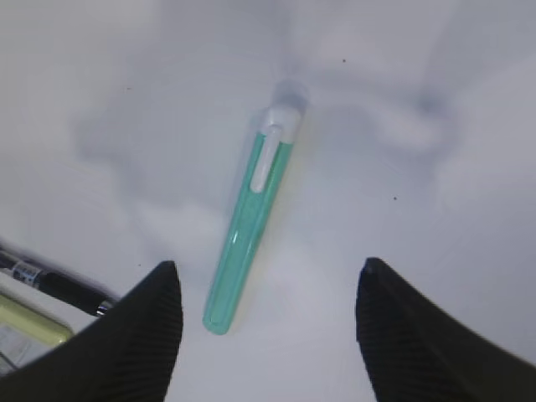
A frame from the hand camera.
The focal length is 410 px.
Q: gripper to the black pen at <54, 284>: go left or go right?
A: left
